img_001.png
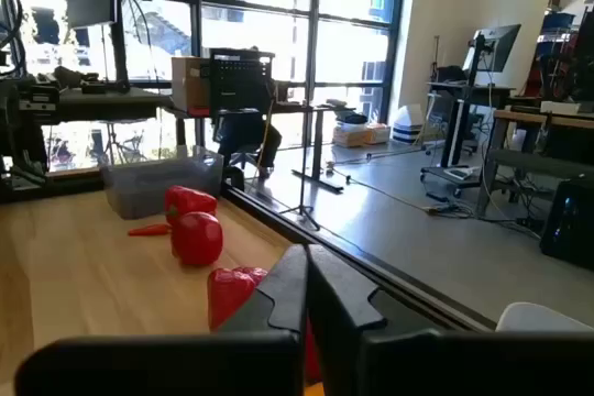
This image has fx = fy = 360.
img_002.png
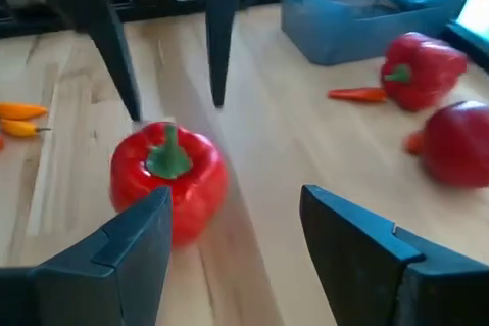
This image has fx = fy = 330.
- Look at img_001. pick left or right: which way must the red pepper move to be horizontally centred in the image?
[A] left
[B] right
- B
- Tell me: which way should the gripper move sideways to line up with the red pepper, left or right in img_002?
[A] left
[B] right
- A
